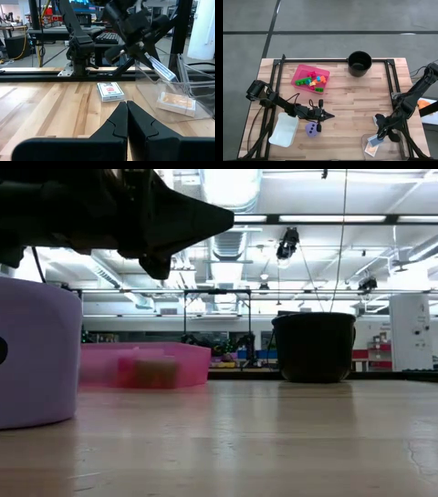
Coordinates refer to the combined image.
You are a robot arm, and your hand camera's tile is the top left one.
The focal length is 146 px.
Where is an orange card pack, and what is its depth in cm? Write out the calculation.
Position in the image: (176, 102)
Opposite edges: (158, 98), (194, 108)
Apparent size = √((194 - 158)² + (108 - 98)²) = 37 px
True size ≈ 8.5 cm
Distance from the camera = focal length · true size / apparent size = 146 · 8.5 / 37 = 33.5 cm
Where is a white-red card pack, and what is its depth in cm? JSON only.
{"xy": [110, 91], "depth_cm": 43.9}
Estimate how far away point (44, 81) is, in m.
0.55
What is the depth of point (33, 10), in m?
0.98
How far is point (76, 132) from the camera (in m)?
0.30
